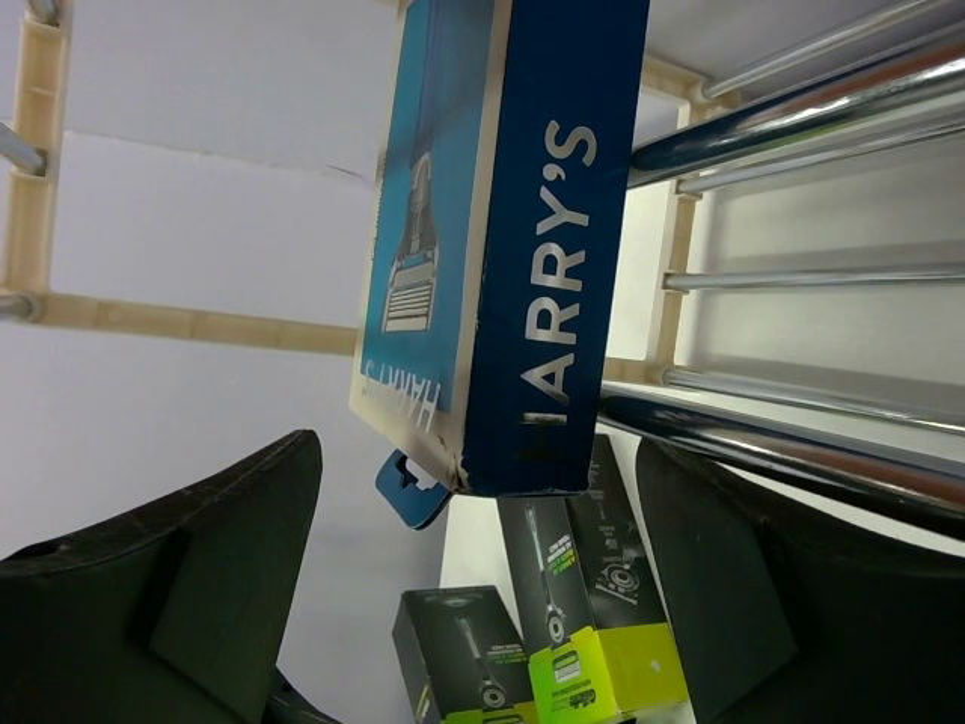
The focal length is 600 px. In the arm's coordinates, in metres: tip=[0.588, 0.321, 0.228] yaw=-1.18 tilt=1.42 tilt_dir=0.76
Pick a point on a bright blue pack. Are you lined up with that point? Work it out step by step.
Bright blue pack: at (504, 166)
Spot straight below the gripper: (467, 434)
Offset right in the picture ~ 0.039 m
Offset up in the picture ~ 0.051 m
Picture right, in the arm's axes = (cos(yaw), sin(yaw)) = (cos(-1.18), sin(-1.18)) = (0.381, -0.925)
Picture up, in the arm's axes = (-sin(yaw), cos(yaw)) = (0.925, 0.381)
Move = offset right * picture right + offset up * picture up = 0.039 * (0.381, -0.925) + 0.051 * (0.925, 0.381) = (0.062, -0.017) m
New position = tip + move = (0.588, 0.321) + (0.062, -0.017) = (0.650, 0.304) m
Length of the move = sqrt(0.062**2 + (-0.017)**2) = 0.064 m
Lined up (within 0.02 m)? 0.064 >= 0.02, so no
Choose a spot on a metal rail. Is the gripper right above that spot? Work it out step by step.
Metal rail: at (915, 489)
Spot straight below the gripper: (467, 434)
Offset right in the picture ~ 0.087 m
Offset up in the picture ~ -0.020 m
Picture right, in the arm's axes = (cos(yaw), sin(yaw)) = (cos(-1.18), sin(-1.18)) = (0.381, -0.925)
Picture up, in the arm's axes = (-sin(yaw), cos(yaw)) = (0.925, 0.381)
Move = offset right * picture right + offset up * picture up = 0.087 * (0.381, -0.925) + (-0.020) * (0.925, 0.381) = (0.015, -0.088) m
New position = tip + move = (0.588, 0.321) + (0.015, -0.088) = (0.603, 0.233) m
Length of the move = sqrt(0.015**2 + (-0.088)**2) = 0.089 m
Lined up (within 0.02 m)? 0.089 >= 0.02, so no
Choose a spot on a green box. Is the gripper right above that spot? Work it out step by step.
Green box: at (605, 662)
Spot straight below the gripper: (467, 434)
Offset right in the picture ~ -0.183 m (as if seen from straight overhead; perspective puts the point's pixel right of the landing spot)
Offset up in the picture ~ -0.091 m
Picture right, in the arm's axes = (cos(yaw), sin(yaw)) = (cos(-1.18), sin(-1.18)) = (0.381, -0.925)
Picture up, in the arm's axes = (-sin(yaw), cos(yaw)) = (0.925, 0.381)
Move = offset right * picture right + offset up * picture up = -0.183 * (0.381, -0.925) + (-0.091) * (0.925, 0.381) = (-0.154, 0.135) m
New position = tip + move = (0.588, 0.321) + (-0.154, 0.135) = (0.434, 0.456) m
Length of the move = sqrt((-0.154)**2 + 0.135**2) = 0.205 m
Lined up (within 0.02 m)? 0.205 >= 0.02, so no
